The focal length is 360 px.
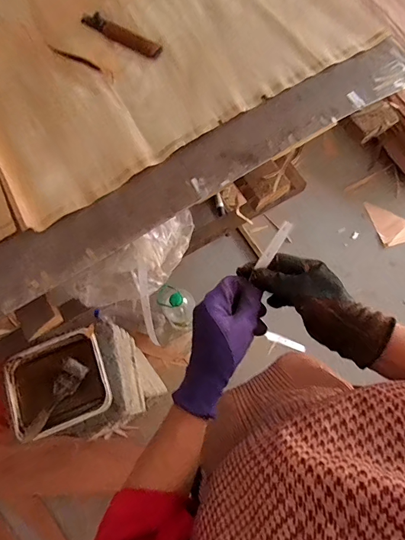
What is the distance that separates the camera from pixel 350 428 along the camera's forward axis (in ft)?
0.806

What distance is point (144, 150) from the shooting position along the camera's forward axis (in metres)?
0.529

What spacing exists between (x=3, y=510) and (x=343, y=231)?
1555 mm

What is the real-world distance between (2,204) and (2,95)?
19.0 centimetres

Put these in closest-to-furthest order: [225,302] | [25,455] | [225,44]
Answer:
[225,302], [225,44], [25,455]

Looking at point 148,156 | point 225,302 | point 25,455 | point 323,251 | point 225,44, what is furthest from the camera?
point 323,251

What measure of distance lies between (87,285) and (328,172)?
121.2cm

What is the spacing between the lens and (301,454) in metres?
0.225

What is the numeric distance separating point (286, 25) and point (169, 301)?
726 mm

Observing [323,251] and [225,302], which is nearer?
[225,302]

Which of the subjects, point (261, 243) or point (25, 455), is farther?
point (261, 243)

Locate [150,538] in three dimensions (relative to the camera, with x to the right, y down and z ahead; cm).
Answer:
(-3.9, 20.4, 27.2)

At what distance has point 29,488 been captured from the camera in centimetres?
117.9

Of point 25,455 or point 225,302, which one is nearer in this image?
point 225,302

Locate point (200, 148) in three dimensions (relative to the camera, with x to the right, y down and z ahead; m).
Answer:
(-0.003, -0.178, 0.526)

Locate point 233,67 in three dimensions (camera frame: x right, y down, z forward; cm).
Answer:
(4.9, -31.8, 56.3)

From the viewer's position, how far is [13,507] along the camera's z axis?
117.9 cm

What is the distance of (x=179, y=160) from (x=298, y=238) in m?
0.986

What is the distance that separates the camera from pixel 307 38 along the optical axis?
581 millimetres

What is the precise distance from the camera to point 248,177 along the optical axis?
2.063 ft

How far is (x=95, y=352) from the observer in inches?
26.82

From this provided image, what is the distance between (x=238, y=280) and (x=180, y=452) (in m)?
0.175

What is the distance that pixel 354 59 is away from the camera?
56.6 centimetres
